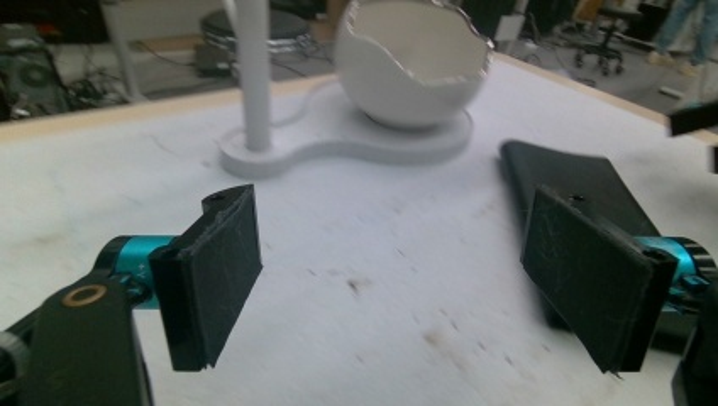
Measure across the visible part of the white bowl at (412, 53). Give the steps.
Real span ≈ 12.9 cm
Opposite edges: (336, 64), (488, 64)
Span in pixels = 488 - 336 = 152 px
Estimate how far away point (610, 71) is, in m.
2.978
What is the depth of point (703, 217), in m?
0.309
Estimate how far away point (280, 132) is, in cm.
30.8
